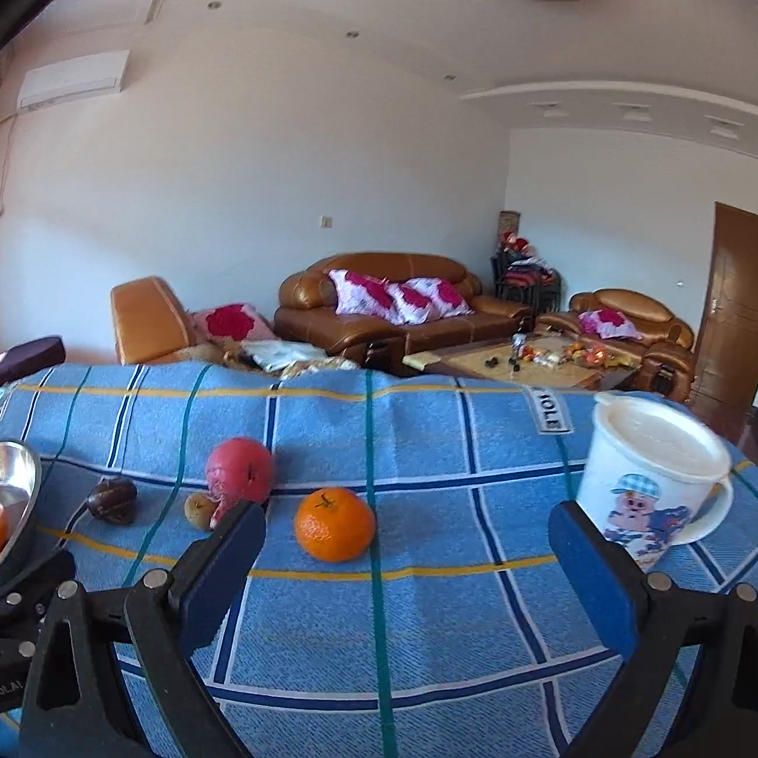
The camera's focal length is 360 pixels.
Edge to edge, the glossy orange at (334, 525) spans 0.046 m.
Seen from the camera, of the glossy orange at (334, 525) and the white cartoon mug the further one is the glossy orange.
